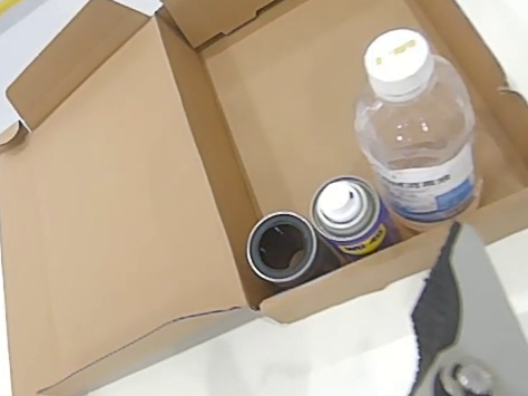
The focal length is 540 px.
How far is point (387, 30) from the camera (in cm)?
46.4
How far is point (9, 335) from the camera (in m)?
0.533
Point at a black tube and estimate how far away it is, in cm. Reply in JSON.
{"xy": [282, 250], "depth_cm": 37.8}
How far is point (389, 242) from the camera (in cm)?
35.9
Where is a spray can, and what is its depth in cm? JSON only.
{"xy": [352, 213], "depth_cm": 32.2}
